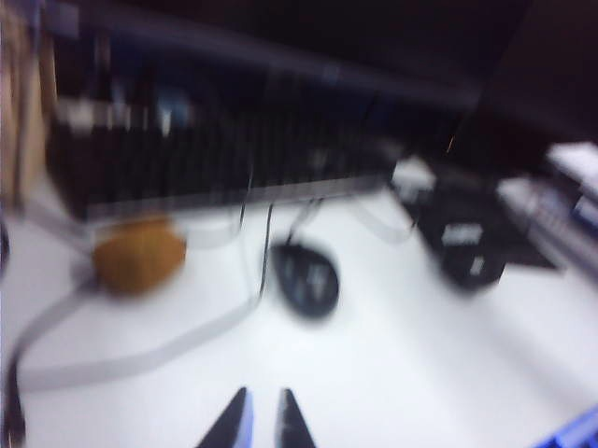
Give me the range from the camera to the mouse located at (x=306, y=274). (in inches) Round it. 15 in
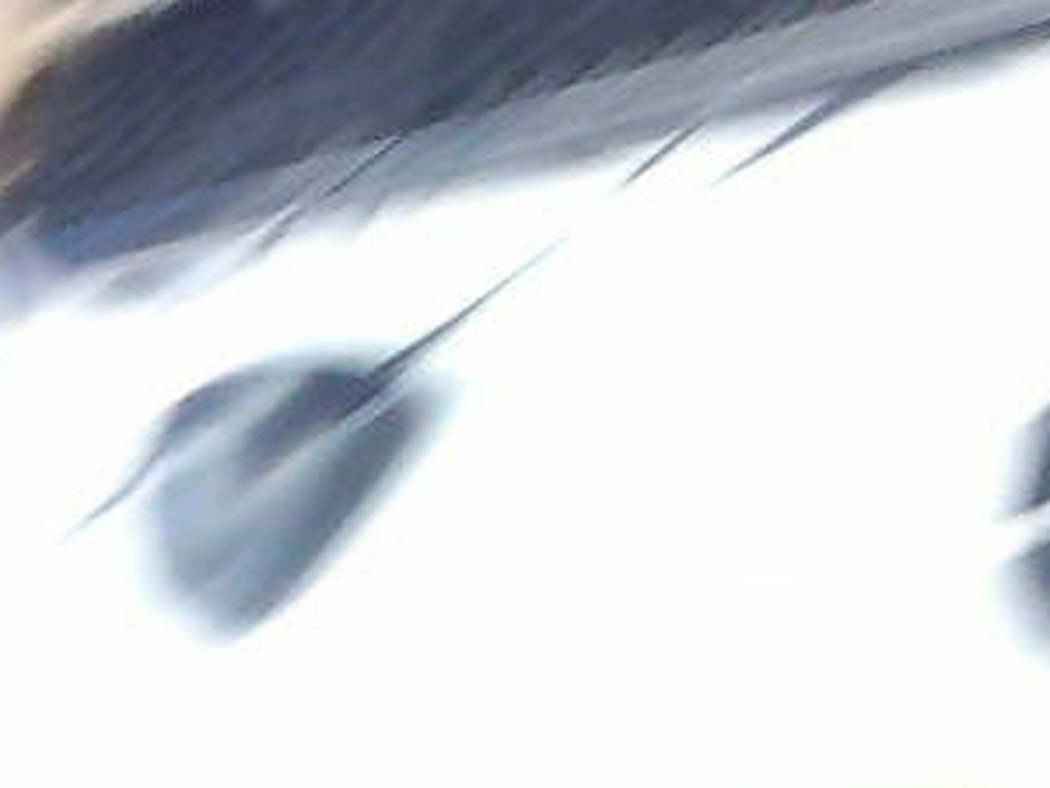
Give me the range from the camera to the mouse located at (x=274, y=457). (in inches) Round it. 14 in
